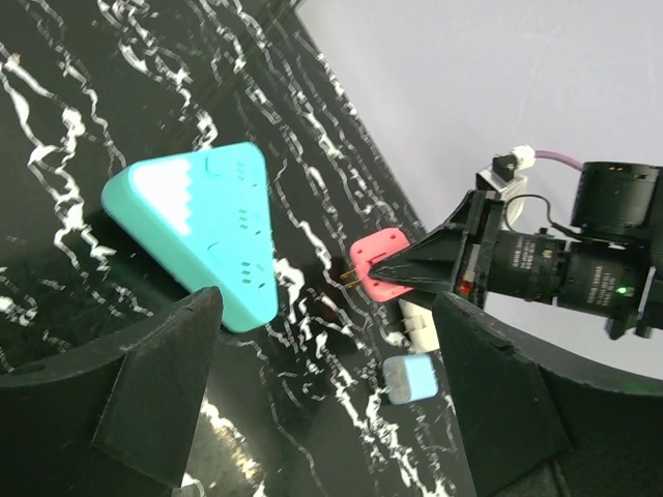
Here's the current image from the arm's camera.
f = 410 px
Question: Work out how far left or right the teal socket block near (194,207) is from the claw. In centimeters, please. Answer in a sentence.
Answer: Centering the tool tip on the teal socket block near (194,207) calls for a sideways translation of 8.8 cm left.

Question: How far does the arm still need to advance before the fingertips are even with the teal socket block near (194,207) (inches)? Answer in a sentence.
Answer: Looking down the gripper's axis, the fingertips are behind the teal socket block near (194,207) by 4.2 in.

